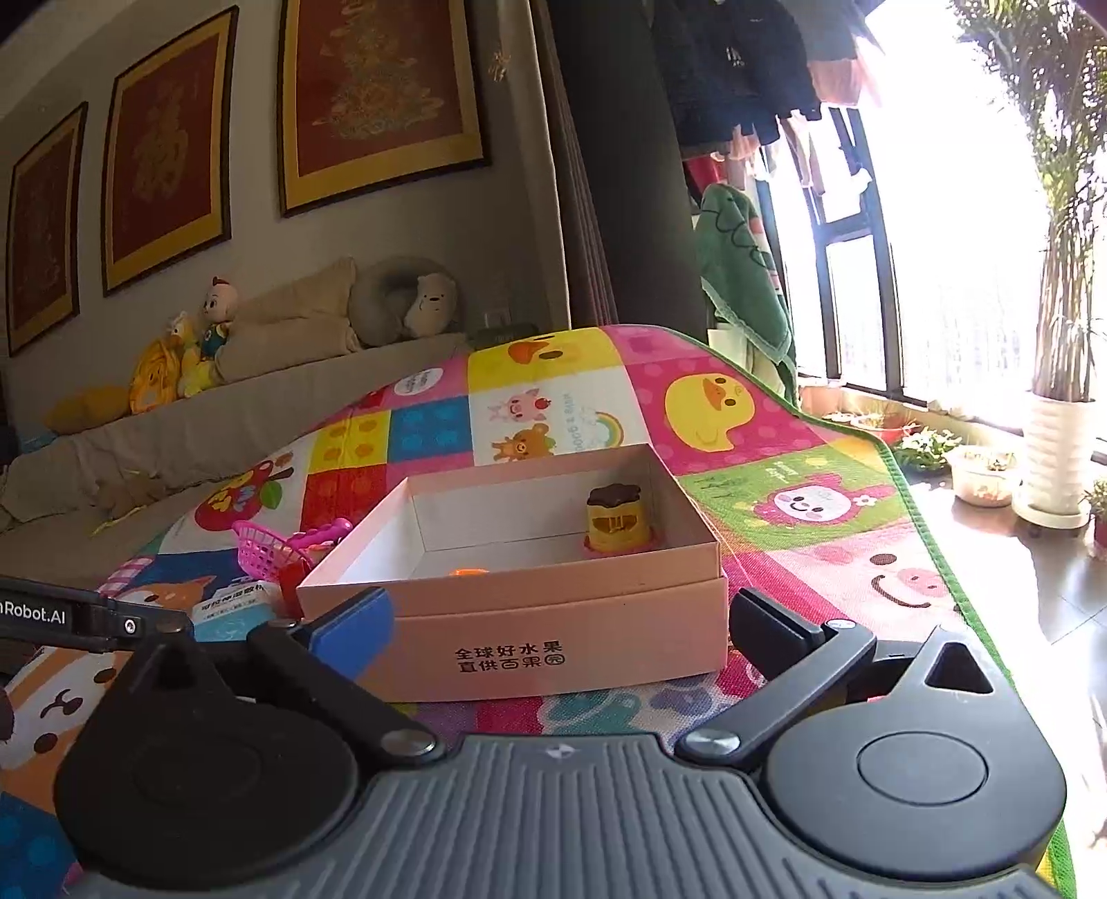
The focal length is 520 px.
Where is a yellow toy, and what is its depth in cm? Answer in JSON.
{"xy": [618, 526], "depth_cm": 35.3}
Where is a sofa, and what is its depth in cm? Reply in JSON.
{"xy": [174, 443], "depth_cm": 126.5}
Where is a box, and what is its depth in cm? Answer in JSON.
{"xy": [526, 623], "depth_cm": 21.1}
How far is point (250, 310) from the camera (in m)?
1.337
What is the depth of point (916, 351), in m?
2.185
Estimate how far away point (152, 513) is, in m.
1.026
